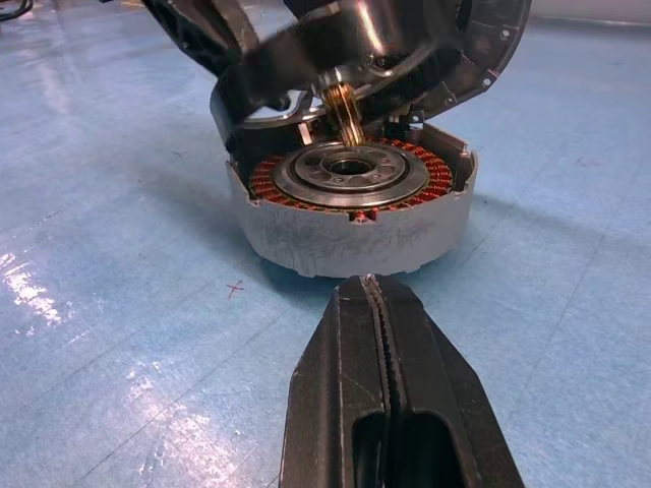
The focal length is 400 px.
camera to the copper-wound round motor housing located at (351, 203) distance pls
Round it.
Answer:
~13 centimetres
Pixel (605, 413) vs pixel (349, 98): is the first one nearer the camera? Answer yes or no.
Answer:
yes
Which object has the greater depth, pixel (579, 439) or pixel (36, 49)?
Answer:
pixel (36, 49)
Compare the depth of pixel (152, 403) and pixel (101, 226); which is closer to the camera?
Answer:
pixel (152, 403)
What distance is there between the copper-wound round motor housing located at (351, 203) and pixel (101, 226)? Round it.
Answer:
~12 centimetres
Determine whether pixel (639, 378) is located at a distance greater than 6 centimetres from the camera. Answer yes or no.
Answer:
yes
